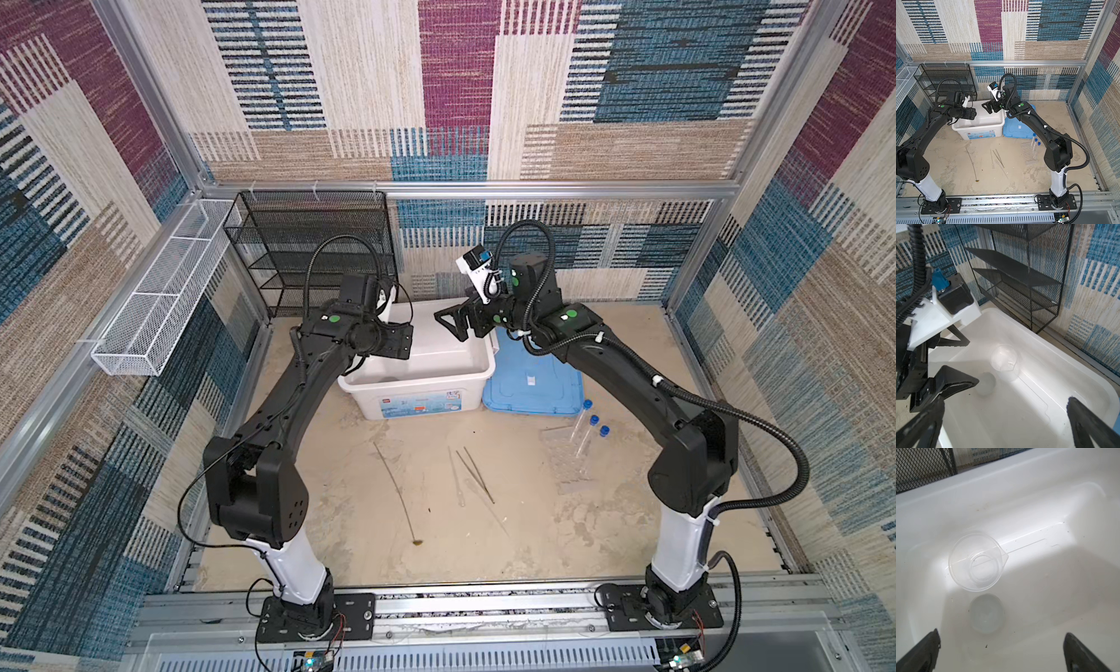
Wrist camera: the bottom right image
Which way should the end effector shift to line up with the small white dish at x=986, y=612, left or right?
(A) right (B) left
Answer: (B)
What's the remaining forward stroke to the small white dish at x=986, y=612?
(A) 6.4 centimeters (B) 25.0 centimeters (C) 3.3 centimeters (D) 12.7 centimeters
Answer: (D)
